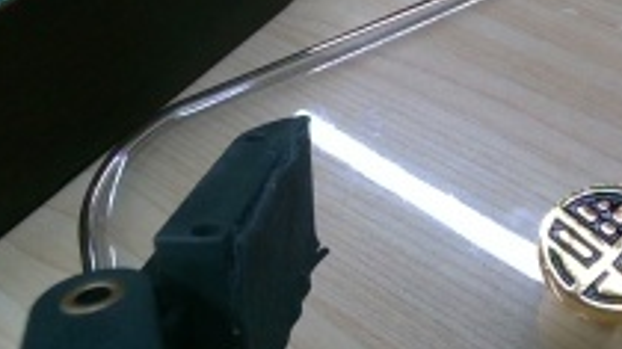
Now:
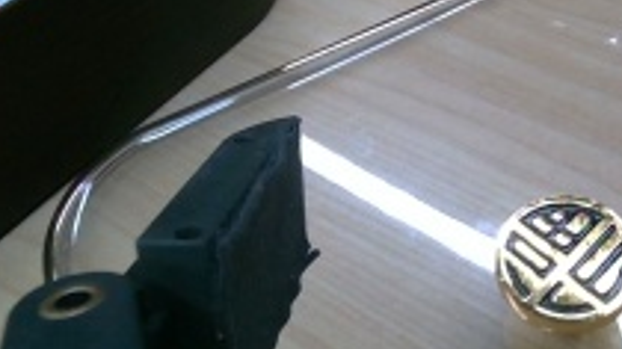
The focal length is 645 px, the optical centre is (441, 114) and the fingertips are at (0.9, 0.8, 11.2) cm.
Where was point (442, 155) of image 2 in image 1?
[478, 139]
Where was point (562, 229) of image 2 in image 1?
[606, 218]
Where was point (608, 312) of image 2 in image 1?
out of view
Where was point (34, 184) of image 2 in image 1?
[69, 157]
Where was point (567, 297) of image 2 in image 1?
[612, 287]
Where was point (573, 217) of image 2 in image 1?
[618, 207]
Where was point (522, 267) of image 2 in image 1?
[566, 256]
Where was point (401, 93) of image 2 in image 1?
[435, 75]
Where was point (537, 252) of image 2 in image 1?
[581, 241]
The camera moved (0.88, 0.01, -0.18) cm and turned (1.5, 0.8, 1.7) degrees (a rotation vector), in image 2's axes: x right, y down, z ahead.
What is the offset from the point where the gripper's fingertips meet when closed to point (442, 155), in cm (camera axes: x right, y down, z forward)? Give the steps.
In image 1: (478, 139)
Lens distortion: small
Corrected for the turn = (478, 139) rotated by (-1.5, -0.8, -1.7) degrees = (470, 155)
Shift in x = 470 - 442 = 28 px
Pixels from centre = 470 - 441 = 29 px
Depth = (focal length * move right - pixels from centre * move ahead) / shift = (645 * 0.88 - 29 * (-0.18)) / 28 = (567.6 - (-5.22)) / 28 = 572.82 / 28 = 20.5 cm
Right of the camera = (x - centre x) * depth / focal length = (442 - 441) * 20.5 / 645 = 0.0 cm
Down from the camera = (y - centre y) * depth / focal length = (155 - 114) * 20.5 / 645 = 1.3 cm
Offset = (right, down, depth) - fingertips = (0.0, 1.3, 20.5) - (0.9, 0.8, 11.2) = (-0.9, 0.5, 9.3) cm
Between the fingers? no
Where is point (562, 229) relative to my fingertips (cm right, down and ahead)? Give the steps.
In image 1: (606, 218)
Lens distortion: small
Corrected for the turn = (606, 218) rotated by (-1.5, -0.8, -1.7) degrees = (600, 230)
Shift in x = 600 - 562 = 38 px
Pixels from centre = 600 - 441 = 159 px
Depth = (focal length * move right - pixels from centre * move ahead) / shift = (645 * 0.88 - 159 * (-0.18)) / 38 = (567.6 - (-28.62)) / 38 = 596.22 / 38 = 15.7 cm
Right of the camera = (x - centre x) * depth / focal length = (562 - 441) * 15.7 / 645 = 2.9 cm
Down from the camera = (y - centre y) * depth / focal length = (229 - 114) * 15.7 / 645 = 2.8 cm
Offset = (right, down, depth) - fingertips = (2.9, 2.8, 15.7) - (0.9, 0.8, 11.2) = (2.0, 2.0, 4.5) cm
Between the fingers? no
